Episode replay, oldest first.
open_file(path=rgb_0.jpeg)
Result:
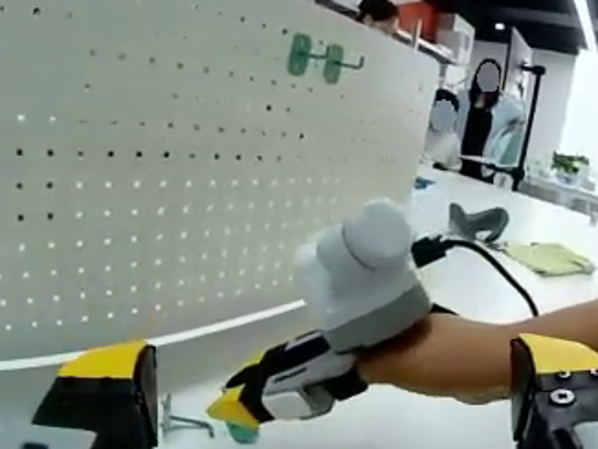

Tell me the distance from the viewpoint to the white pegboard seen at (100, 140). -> The distance from the camera to the white pegboard seen at (100, 140) comes out to 274 mm.
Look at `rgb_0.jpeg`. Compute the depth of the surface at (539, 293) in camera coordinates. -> Seen from the camera, the surface at (539, 293) lies at a depth of 664 mm.
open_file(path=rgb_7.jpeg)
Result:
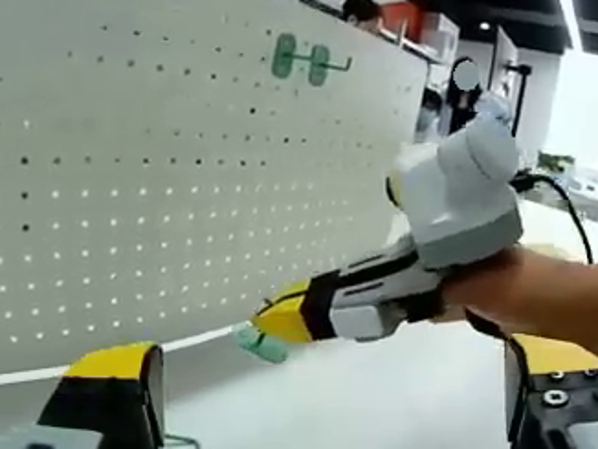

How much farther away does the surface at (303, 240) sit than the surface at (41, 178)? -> Taking the surface at (41, 178) as the reference, the surface at (303, 240) is farther away by 240 mm.
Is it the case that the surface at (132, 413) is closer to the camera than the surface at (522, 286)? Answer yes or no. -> yes
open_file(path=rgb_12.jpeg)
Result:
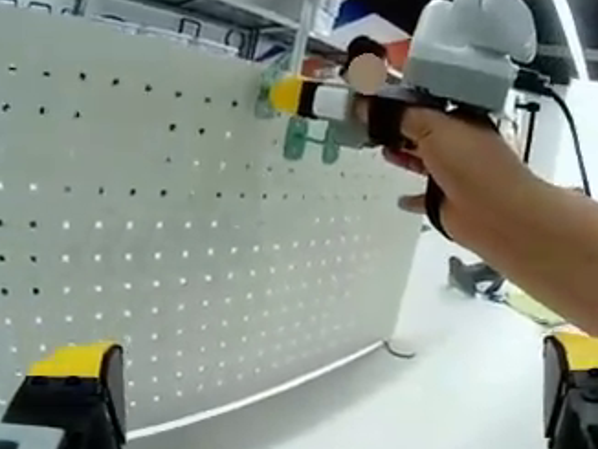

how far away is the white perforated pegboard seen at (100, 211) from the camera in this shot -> The white perforated pegboard seen at (100, 211) is at a depth of 259 mm.
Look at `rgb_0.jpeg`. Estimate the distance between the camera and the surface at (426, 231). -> The surface at (426, 231) appears at a camera distance of 945 mm.
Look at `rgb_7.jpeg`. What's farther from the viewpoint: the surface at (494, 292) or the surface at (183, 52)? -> From the camera's viewpoint, the farther of the surface at (494, 292) and the surface at (183, 52) is the surface at (183, 52).
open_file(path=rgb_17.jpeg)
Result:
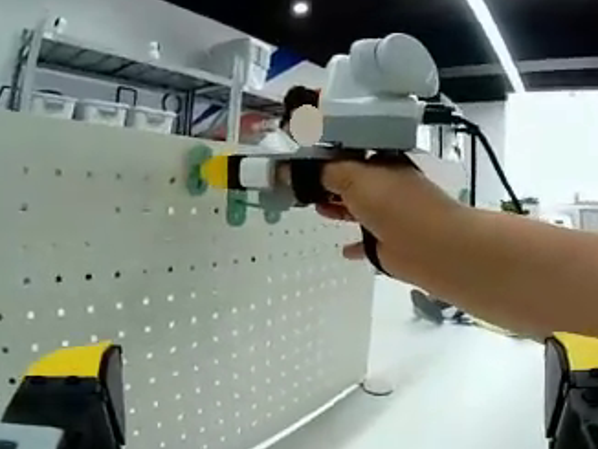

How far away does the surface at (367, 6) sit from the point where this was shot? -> The z-distance from the camera to the surface at (367, 6) is 3364 mm.
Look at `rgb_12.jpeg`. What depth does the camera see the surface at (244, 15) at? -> Relative to the camera, the surface at (244, 15) sits at a depth of 2405 mm.
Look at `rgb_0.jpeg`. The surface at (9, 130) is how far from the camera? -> The surface at (9, 130) has a depth from the camera of 221 mm.
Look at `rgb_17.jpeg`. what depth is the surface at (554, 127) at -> The surface at (554, 127) has a depth from the camera of 4845 mm.
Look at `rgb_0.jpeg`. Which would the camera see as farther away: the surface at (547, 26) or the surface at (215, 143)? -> Ranking the surface at (547, 26) and the surface at (215, 143) by depth, the farther comes out as the surface at (547, 26).
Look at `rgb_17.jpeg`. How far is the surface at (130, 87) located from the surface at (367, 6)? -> Measured point to point, the surface at (130, 87) and the surface at (367, 6) are 2392 mm apart.
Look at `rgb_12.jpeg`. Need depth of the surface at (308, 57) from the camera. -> Looking through the camera, the surface at (308, 57) is about 3216 mm away.
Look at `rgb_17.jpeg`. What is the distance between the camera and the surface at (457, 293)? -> In camera coordinates, the surface at (457, 293) has a depth of 198 mm.
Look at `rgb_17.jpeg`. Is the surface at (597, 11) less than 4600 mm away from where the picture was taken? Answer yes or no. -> yes
